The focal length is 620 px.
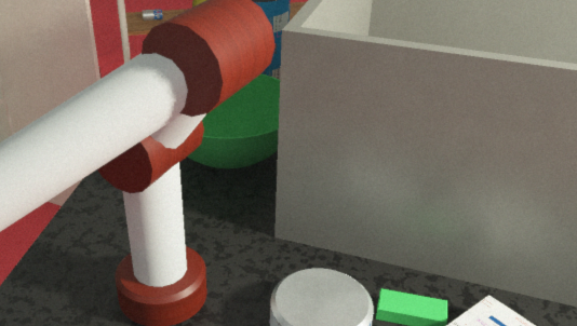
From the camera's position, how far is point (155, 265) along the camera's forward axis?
503mm

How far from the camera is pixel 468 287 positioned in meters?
0.583

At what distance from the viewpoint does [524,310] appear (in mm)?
562

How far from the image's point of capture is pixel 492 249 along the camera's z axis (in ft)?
1.849

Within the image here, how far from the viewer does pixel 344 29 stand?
0.714 metres

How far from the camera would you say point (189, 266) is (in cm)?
54.0

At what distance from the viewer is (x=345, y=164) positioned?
563 millimetres

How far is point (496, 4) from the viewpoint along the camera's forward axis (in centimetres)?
83.2

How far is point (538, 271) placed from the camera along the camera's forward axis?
0.561 metres

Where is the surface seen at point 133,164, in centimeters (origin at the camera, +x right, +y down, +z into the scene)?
(-11.0, 0.1, 43.6)
